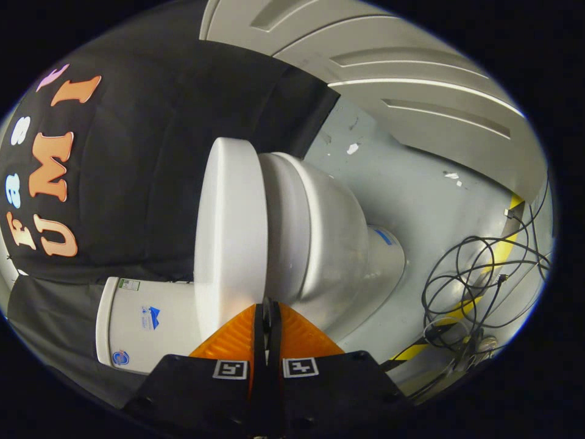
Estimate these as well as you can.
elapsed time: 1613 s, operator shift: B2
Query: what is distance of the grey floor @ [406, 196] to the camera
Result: 54.3 centimetres
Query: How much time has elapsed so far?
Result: 1613 seconds
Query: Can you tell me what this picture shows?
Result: A fisheye view over an orange-fingered gripper shows a white toilet on a grey floor, with black fabric bearing colourful letters behind it and tangled black cables off to one side.
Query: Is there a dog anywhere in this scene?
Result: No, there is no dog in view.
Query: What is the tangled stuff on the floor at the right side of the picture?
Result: It is a tangle of black cables.
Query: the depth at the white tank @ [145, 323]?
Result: 33.5 centimetres
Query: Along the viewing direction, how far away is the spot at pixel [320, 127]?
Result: 100.9 centimetres
